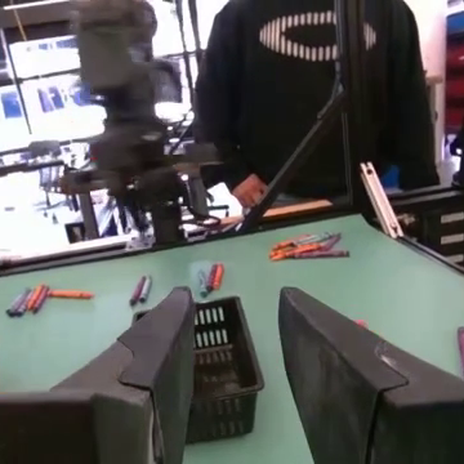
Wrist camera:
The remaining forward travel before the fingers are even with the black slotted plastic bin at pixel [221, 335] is 29.1cm.
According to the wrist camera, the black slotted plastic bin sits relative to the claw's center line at 20.1cm down.
